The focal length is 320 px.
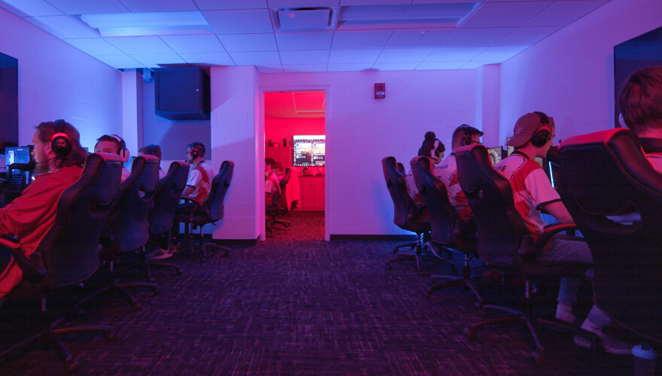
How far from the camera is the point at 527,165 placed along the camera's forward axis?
1.74 m

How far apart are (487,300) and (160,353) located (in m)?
2.29

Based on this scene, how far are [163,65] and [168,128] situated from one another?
915 millimetres

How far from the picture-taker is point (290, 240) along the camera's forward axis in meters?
4.96

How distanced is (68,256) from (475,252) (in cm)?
236

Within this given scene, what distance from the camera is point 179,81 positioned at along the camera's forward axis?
14.8ft

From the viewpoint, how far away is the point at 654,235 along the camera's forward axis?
85cm

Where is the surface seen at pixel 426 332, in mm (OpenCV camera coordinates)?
(587, 886, 1962)

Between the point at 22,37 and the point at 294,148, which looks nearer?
the point at 22,37

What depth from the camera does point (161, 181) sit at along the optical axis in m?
2.90

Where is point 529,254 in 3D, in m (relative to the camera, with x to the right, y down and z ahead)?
(0.99, 0.33, 1.60)

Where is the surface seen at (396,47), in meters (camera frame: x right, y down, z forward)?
(0.81, -1.75, 3.98)

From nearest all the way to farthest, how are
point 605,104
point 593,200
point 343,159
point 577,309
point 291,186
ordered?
point 593,200, point 577,309, point 605,104, point 343,159, point 291,186

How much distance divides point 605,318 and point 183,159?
5085mm

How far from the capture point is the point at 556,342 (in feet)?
6.00

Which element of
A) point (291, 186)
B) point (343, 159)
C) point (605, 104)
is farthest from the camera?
point (291, 186)

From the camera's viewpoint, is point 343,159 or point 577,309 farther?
point 343,159

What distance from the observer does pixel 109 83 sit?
15.3 ft

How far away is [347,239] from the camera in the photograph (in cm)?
493

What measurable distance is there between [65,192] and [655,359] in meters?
2.51

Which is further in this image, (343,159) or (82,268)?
(343,159)

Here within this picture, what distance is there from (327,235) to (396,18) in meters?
3.06

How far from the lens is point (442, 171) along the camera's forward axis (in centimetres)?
280
